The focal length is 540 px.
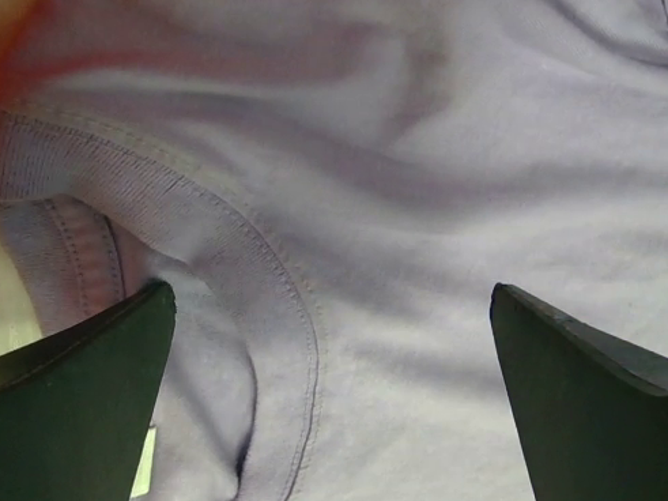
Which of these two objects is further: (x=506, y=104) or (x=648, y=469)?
(x=506, y=104)

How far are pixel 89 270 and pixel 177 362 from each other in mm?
40

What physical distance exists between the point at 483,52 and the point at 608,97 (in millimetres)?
50

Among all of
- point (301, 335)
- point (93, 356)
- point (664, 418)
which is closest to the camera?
point (664, 418)

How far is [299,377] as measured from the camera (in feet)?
0.596

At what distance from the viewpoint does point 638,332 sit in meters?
0.222

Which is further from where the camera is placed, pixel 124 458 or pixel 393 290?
pixel 393 290

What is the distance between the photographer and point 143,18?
11.7cm

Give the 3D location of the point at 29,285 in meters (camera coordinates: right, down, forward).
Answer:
(-0.079, 0.009, 0.139)

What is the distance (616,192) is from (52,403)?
181 mm

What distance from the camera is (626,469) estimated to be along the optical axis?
3.19 inches

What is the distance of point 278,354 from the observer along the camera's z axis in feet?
0.571

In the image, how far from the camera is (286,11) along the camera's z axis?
126mm

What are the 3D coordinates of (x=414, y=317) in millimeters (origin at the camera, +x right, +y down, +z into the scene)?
(28, 23, 184)

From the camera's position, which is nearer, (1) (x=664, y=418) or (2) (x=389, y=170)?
(1) (x=664, y=418)

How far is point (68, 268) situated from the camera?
14.1 cm

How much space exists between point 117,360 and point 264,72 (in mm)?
75

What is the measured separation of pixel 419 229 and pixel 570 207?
57 millimetres

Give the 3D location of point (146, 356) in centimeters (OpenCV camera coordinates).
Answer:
(-4.5, 2.5, 12.9)

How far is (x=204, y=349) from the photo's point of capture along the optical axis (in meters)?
0.165

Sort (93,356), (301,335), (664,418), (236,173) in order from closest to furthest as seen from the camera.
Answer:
(664,418), (93,356), (236,173), (301,335)

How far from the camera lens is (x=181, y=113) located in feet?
0.426

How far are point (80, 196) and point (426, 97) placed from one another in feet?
0.312
